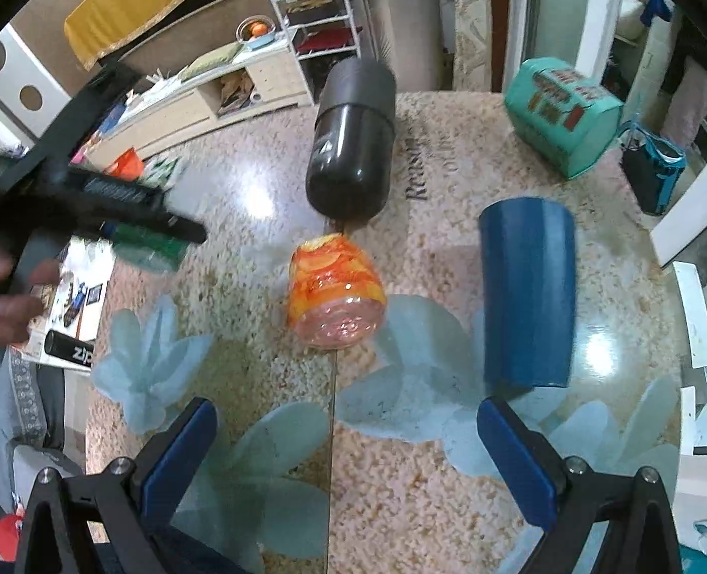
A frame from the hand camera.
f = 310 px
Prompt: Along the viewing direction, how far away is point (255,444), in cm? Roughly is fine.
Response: About 21 cm.

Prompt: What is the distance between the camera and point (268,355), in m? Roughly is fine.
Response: That's 0.24 m.

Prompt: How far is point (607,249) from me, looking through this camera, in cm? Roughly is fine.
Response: Somewhere near 21 cm.

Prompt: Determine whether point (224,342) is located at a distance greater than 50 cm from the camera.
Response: Nope.

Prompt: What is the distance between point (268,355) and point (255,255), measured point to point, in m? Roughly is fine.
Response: Roughly 0.10 m in a straight line.

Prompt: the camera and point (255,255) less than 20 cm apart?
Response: Nope.

